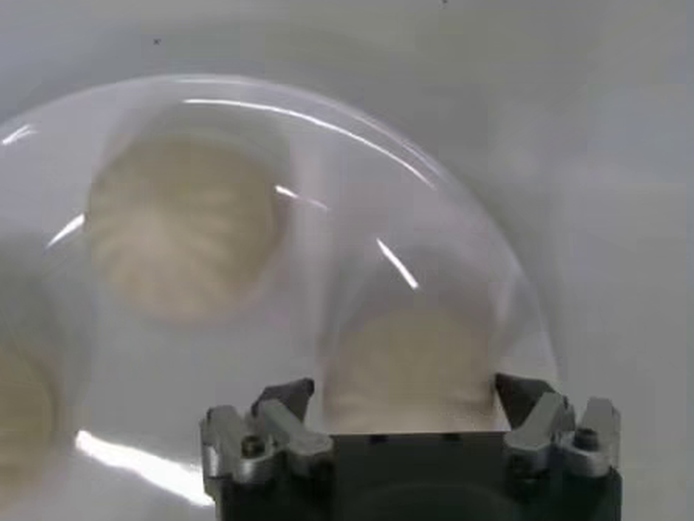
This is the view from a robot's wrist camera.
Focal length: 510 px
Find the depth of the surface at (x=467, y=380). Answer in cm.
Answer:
23 centimeters.
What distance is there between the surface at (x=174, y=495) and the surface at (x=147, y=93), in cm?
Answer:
18 centimeters.
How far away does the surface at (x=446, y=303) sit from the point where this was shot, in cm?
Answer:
24 centimeters.
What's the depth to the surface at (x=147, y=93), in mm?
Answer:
239 millimeters.
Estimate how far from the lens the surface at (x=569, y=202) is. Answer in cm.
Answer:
27 centimeters.
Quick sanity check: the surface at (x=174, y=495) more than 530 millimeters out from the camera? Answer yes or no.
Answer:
No.
